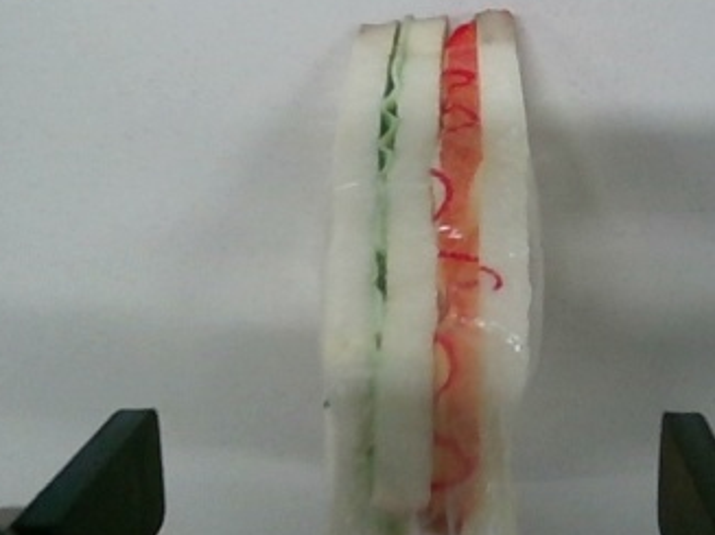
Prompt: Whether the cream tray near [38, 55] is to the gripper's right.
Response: No

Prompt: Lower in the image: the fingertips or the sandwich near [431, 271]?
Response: The fingertips

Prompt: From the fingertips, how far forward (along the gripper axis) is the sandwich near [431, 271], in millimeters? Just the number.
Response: 36

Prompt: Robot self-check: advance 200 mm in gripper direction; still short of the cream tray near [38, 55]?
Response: No

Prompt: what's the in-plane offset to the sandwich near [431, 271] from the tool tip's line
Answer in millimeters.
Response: right by 1, up by 19

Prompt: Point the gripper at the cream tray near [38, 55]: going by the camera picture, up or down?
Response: up

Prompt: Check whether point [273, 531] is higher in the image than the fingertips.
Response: No

